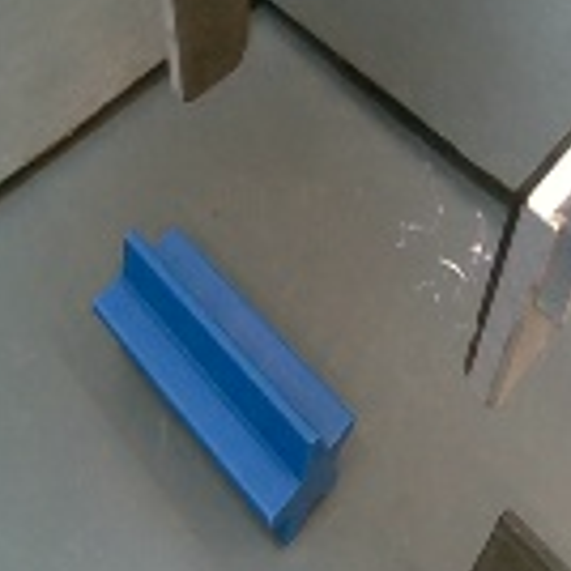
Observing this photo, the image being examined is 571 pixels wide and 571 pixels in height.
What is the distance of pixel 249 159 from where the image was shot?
339 millimetres

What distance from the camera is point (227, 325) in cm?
25.4

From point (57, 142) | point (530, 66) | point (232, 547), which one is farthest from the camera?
point (57, 142)

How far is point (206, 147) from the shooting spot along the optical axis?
0.344m

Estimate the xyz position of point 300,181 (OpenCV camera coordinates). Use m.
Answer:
(0.007, -0.038, 0.331)

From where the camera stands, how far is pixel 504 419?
26.4 centimetres

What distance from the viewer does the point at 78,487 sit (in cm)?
25.3

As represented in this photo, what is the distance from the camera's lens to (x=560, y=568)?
0.197 metres

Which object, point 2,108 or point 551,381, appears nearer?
point 551,381

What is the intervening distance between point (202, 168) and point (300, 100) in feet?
0.207

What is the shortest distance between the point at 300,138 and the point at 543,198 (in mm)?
242

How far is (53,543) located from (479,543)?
0.156m

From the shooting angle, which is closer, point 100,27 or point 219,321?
point 219,321

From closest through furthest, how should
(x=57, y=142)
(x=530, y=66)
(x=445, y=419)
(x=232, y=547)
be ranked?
(x=232, y=547) → (x=445, y=419) → (x=530, y=66) → (x=57, y=142)

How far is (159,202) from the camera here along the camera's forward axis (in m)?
0.326

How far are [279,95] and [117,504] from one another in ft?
0.618

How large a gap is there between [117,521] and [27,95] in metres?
0.171

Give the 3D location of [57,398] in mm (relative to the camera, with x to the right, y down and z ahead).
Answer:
(-93, 35, 273)

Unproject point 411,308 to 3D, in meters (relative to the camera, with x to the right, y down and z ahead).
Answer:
(0.055, 0.008, 0.292)

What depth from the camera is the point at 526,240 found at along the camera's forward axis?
0.114 m

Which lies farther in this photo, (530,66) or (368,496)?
(530,66)

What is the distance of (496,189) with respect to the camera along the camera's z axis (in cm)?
32.6

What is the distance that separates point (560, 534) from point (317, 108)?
0.200 metres
